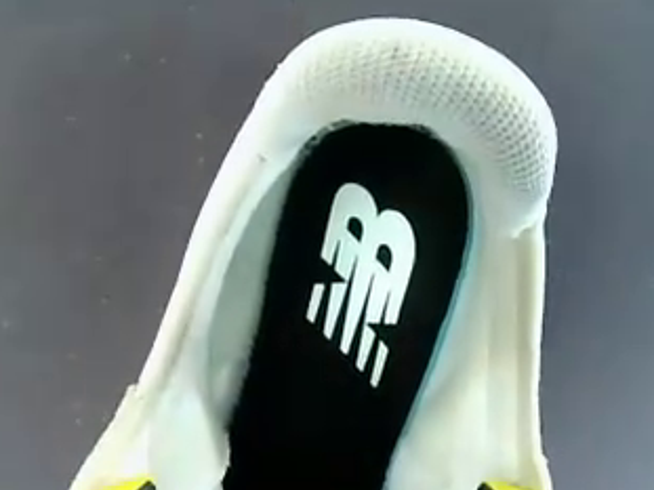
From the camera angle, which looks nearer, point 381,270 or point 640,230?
point 381,270

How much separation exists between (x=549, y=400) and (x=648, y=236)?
94mm

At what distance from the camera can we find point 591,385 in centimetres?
17.9

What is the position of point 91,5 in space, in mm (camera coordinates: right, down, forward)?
(-103, -115, 160)

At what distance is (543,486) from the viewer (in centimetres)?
8.9

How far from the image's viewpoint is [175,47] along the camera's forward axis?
0.536ft

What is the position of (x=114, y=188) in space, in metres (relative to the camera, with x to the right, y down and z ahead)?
(-0.087, -0.026, 0.168)

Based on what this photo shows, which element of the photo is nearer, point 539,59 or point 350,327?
point 350,327

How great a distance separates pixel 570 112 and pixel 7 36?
263mm

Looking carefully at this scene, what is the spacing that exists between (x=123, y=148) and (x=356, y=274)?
11.0cm

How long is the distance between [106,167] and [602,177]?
213 mm

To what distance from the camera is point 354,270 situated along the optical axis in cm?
13.6

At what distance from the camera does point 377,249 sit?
0.437 feet

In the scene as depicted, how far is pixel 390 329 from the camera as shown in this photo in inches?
5.25

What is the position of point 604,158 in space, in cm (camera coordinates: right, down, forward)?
(12.4, -4.4, 17.0)

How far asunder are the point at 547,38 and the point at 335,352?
0.16 meters

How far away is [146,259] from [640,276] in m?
0.22

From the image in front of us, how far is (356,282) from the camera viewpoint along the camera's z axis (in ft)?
0.45

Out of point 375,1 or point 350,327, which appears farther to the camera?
point 375,1

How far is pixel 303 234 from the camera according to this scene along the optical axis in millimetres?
140

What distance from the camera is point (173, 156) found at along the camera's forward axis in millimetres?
167
